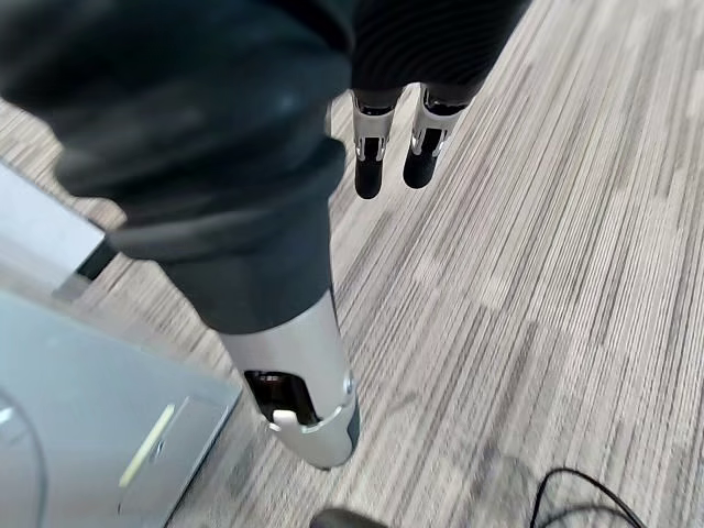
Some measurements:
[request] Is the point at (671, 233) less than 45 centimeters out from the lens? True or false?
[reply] False
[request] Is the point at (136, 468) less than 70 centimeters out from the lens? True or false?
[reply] True
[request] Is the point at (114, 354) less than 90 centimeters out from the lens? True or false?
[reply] True
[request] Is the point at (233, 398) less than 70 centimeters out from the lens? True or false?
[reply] True
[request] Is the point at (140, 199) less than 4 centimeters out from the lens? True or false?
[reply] False
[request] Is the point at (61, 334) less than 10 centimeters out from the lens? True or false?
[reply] False
